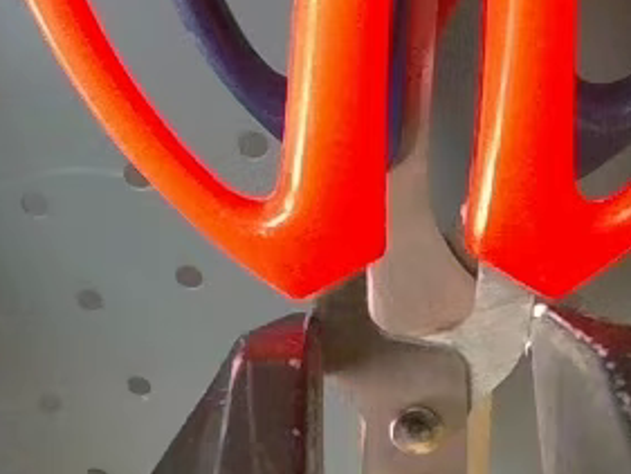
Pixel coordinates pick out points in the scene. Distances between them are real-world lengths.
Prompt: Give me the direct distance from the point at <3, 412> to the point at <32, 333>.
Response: The distance is about 0.029 m.

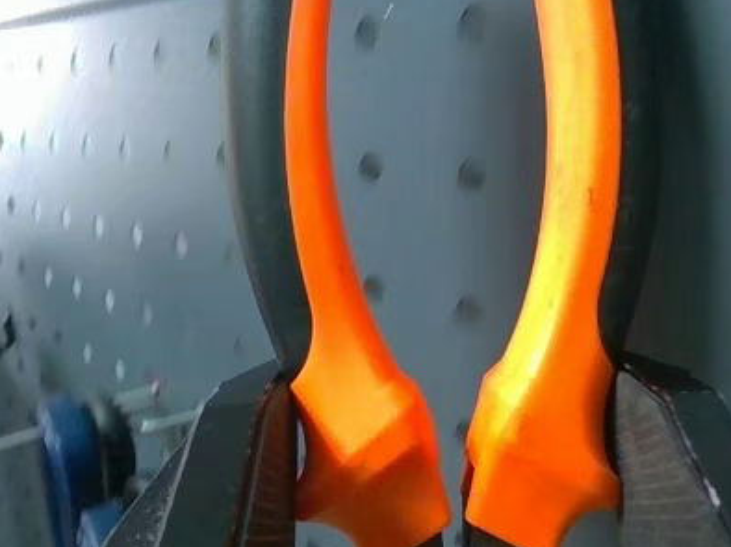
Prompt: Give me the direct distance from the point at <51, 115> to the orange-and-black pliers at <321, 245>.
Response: The distance is about 0.189 m.

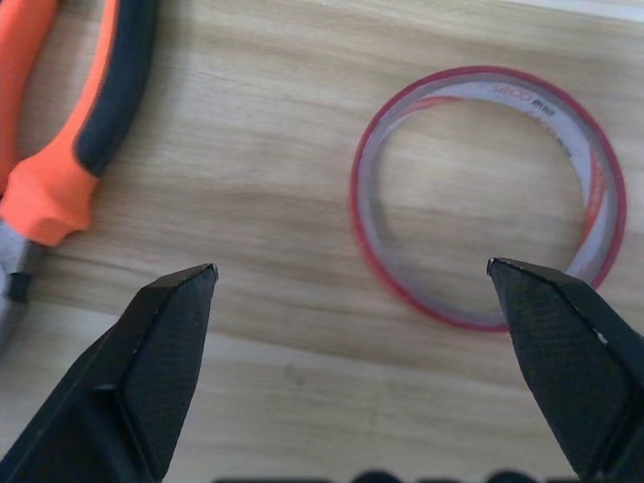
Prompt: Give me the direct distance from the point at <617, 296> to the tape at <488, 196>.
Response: The distance is about 0.052 m.

